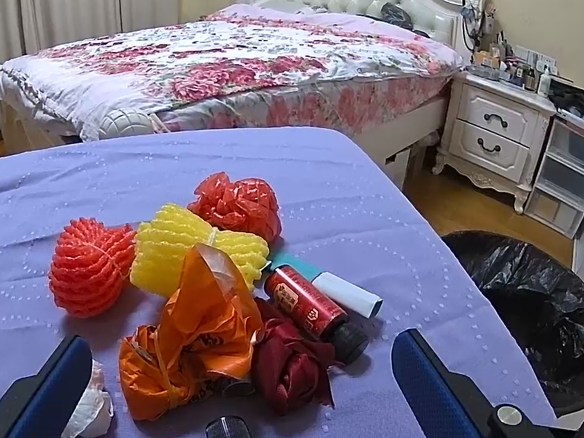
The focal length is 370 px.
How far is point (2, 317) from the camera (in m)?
0.218
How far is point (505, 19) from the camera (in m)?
1.378
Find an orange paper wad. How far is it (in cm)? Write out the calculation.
Position in the image: (203, 337)
Endpoints: (119, 357), (252, 297)
Apparent size = √((252 - 119)² + (357 - 297)²) = 146 px
Real size ≈ 7.0 cm
Distance = focal length · real size / apparent size = 370 · 7.0 / 146 = 17.7 cm
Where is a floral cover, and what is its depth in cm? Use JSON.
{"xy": [242, 64], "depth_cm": 81.3}
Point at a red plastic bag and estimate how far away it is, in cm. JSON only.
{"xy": [242, 206], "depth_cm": 26.1}
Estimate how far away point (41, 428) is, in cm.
7.2
